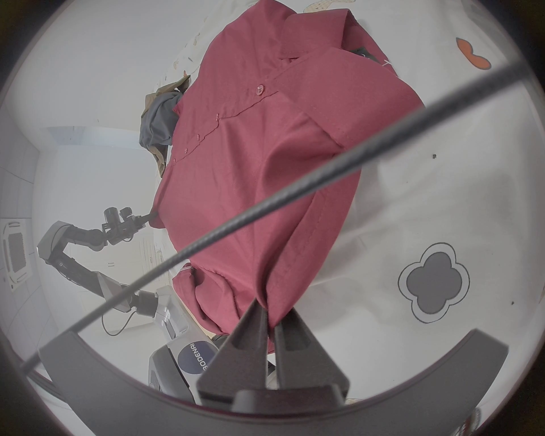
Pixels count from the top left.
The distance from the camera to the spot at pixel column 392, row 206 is 7 cm.
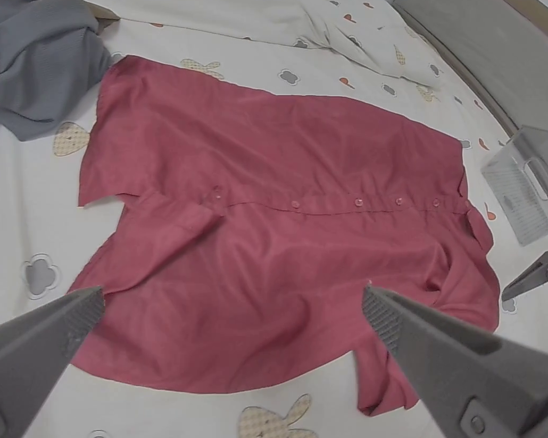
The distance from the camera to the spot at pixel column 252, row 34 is 52 cm.
